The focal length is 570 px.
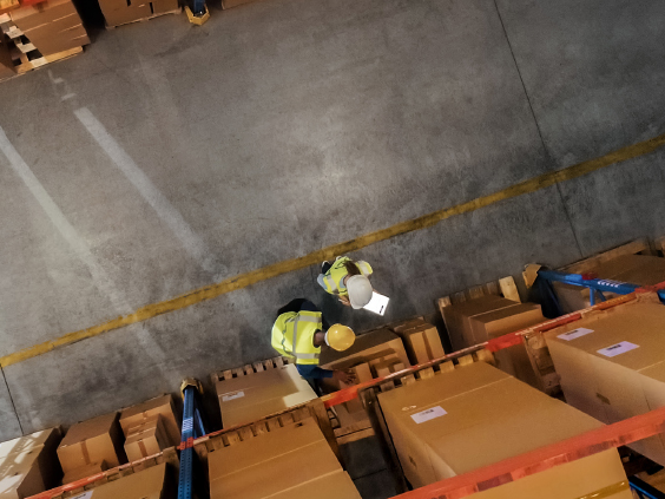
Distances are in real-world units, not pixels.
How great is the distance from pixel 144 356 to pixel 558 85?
5589 millimetres

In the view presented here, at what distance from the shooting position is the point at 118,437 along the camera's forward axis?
536cm

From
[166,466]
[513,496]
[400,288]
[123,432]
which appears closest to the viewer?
[513,496]

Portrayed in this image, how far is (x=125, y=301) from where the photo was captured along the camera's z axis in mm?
6003

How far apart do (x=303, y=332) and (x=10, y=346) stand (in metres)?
3.39

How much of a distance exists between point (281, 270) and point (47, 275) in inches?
100

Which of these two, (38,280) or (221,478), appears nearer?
(221,478)

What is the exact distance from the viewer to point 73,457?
16.4 ft

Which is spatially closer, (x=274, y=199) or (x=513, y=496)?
(x=513, y=496)

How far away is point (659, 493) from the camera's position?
153 inches

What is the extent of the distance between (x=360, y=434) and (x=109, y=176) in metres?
3.72

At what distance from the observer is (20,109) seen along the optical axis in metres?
5.87

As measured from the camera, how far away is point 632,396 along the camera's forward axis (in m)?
3.65

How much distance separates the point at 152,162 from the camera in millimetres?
6065

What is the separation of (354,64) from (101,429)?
15.3ft

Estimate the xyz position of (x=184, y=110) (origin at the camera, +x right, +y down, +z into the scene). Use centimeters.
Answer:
(-163, -153, 614)

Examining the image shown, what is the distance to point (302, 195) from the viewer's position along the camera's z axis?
20.8 feet

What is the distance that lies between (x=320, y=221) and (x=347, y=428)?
233 cm

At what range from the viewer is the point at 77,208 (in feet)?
19.5

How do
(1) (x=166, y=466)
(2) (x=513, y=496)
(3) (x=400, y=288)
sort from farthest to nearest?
(3) (x=400, y=288)
(1) (x=166, y=466)
(2) (x=513, y=496)

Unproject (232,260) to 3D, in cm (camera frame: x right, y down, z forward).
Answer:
(-110, 12, 617)

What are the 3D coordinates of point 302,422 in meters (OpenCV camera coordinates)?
(-0.23, 1.29, 4.26)

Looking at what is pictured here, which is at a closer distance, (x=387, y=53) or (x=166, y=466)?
(x=166, y=466)
